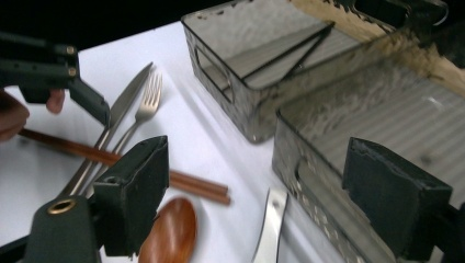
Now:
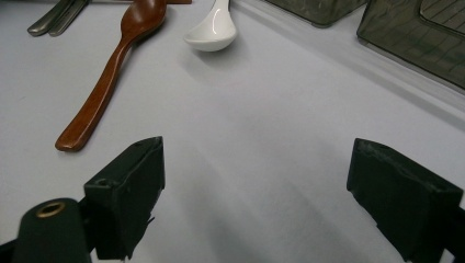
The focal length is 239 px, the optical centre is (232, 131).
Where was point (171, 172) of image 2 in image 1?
out of view
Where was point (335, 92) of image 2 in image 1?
out of view
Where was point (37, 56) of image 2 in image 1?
out of view
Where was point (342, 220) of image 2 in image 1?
out of view
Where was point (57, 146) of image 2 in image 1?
out of view
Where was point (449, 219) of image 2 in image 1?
on the gripper
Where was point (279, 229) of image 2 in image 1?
out of view
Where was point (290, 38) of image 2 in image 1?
out of view
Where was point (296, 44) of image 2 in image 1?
out of view
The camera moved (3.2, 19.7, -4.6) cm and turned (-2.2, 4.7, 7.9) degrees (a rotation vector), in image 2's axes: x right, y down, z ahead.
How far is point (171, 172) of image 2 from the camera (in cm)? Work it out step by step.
Same point in image 1: out of view, so can't triangulate
Depth by eye ≈ 13.6 cm
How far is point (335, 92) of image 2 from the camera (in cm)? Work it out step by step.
Same point in image 1: out of view, so can't triangulate
Depth by eye ≈ 16.2 cm
